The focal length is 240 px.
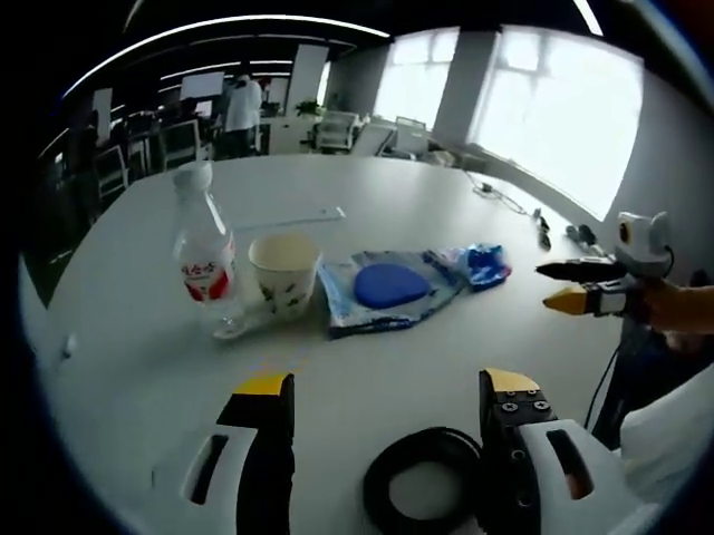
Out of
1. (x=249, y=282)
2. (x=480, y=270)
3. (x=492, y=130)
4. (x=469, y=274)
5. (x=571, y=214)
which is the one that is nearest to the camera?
(x=249, y=282)

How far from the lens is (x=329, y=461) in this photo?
0.147 m

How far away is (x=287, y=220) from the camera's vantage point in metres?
0.420

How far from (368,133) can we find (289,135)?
5.750 feet

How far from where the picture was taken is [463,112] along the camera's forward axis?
2.143m

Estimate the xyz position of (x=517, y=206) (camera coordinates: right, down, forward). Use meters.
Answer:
(0.653, -0.325, 0.960)

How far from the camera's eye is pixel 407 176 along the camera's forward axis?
33.21 inches

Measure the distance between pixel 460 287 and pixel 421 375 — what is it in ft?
0.509

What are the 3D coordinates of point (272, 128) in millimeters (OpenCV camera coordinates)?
(-1302, -1776, 2258)

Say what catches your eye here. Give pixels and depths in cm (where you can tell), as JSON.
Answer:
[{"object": "blue printed wrapper pack", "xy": [484, 263], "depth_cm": 41.3}, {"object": "broad white table", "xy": [368, 212], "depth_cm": 51.2}, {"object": "white paper cup", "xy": [282, 273], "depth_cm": 19.7}, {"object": "red label", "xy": [202, 259], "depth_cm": 14.6}, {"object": "coiled black cable", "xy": [430, 496]}]

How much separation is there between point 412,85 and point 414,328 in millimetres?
3883

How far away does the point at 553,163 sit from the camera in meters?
1.570

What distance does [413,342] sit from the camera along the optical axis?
0.872ft

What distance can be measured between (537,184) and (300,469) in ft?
7.951

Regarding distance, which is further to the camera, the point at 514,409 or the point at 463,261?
the point at 463,261

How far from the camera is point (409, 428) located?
0.185 meters

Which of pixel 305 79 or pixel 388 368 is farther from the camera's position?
pixel 305 79

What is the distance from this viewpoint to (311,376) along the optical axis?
0.208 meters
